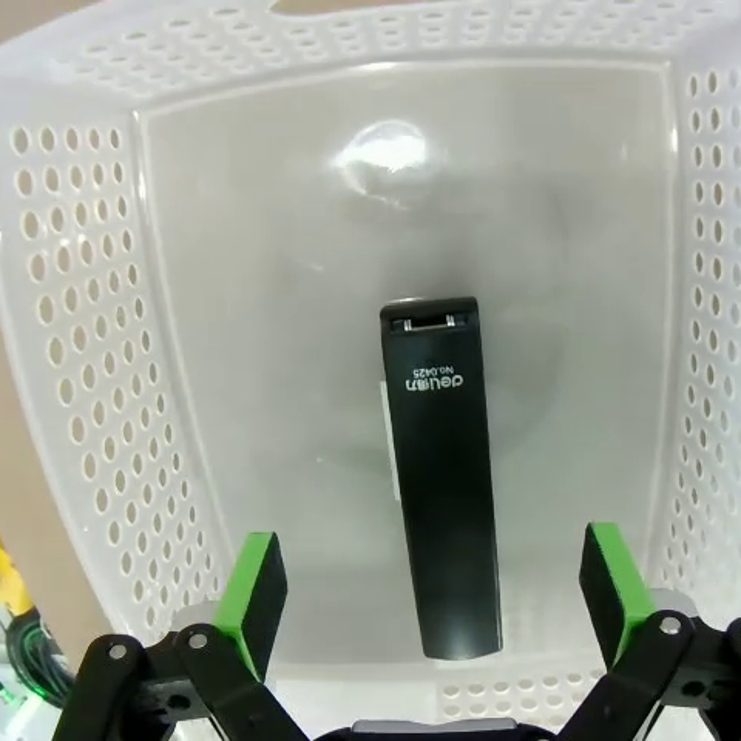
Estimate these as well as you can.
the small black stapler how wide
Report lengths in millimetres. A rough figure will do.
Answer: That'd be about 28 millimetres.
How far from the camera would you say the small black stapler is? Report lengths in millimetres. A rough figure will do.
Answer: The small black stapler sits about 162 millimetres away.
